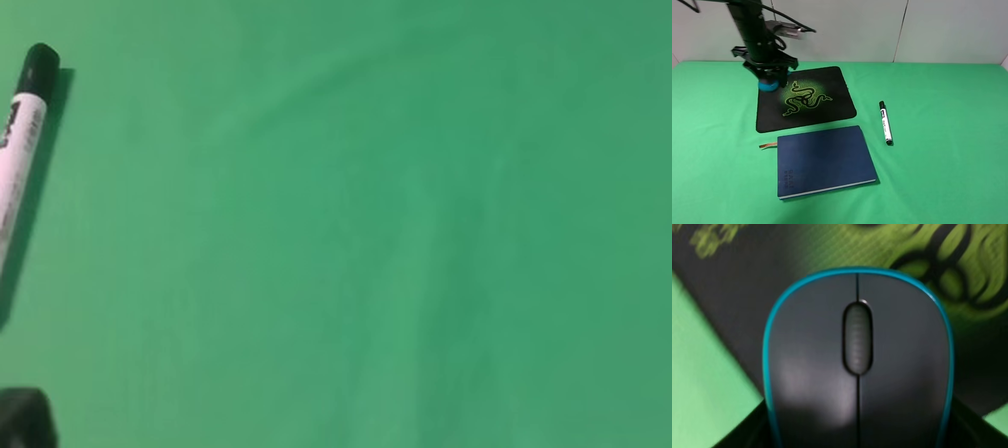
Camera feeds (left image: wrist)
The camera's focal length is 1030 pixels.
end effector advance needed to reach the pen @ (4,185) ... 30.2 centimetres
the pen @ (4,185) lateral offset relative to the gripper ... left 17.7 centimetres
